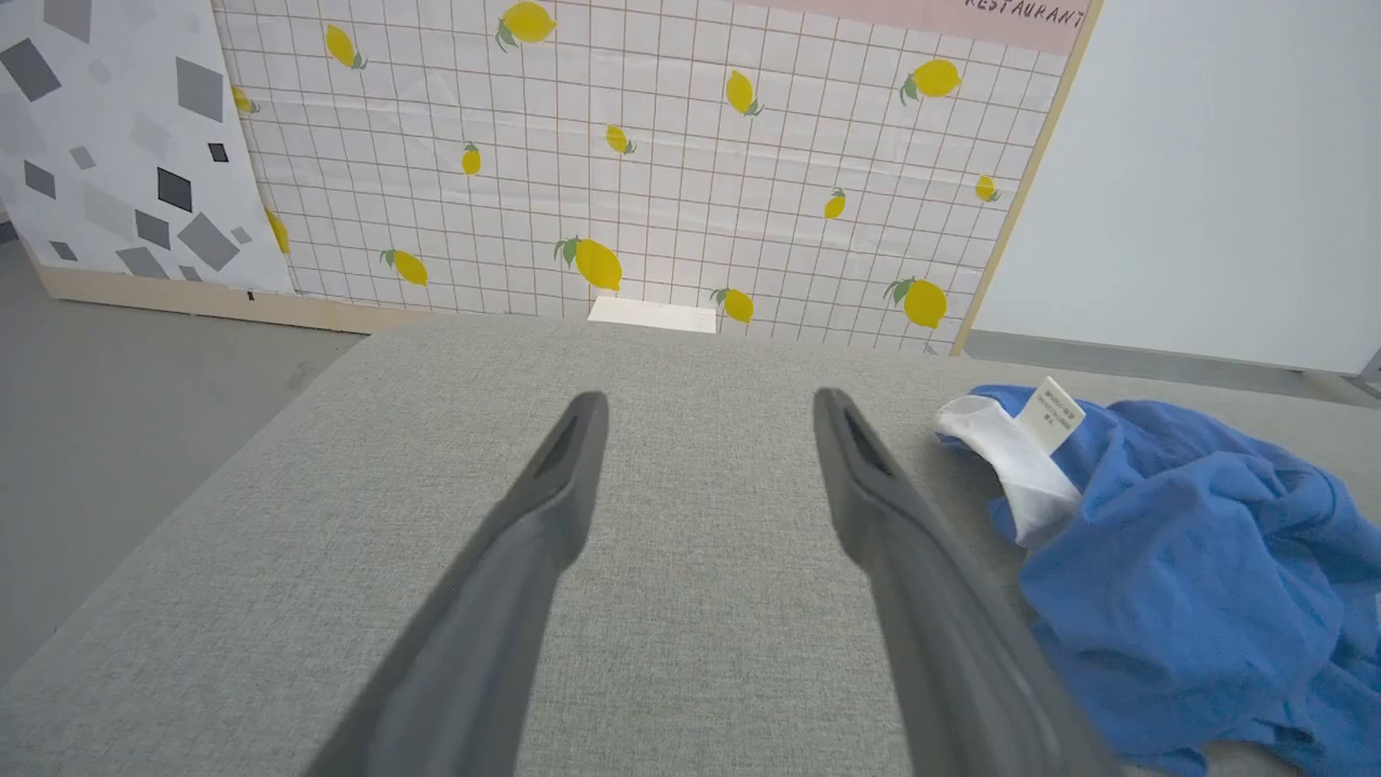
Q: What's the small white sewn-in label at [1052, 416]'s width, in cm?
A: About 2.3 cm.
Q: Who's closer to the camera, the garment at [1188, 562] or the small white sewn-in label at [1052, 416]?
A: The garment is the nearer one.
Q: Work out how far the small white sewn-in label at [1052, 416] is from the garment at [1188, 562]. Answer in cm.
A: My estimate is 7.3 cm.
